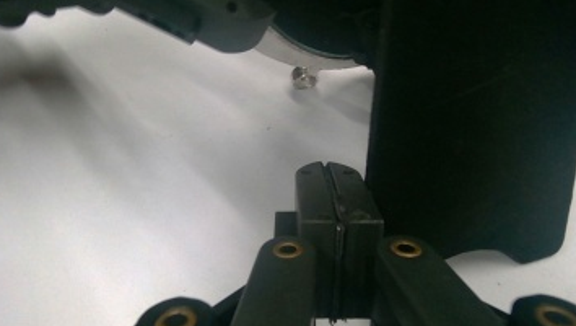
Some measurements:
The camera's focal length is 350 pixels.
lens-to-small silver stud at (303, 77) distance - 16.9 centimeters.
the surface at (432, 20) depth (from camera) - 8.3 centimeters.
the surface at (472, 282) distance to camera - 11.0 centimeters.
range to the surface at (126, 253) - 13.0 centimeters.
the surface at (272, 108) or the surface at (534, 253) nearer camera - The surface at (534, 253).
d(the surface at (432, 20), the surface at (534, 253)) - 8.2 centimeters.
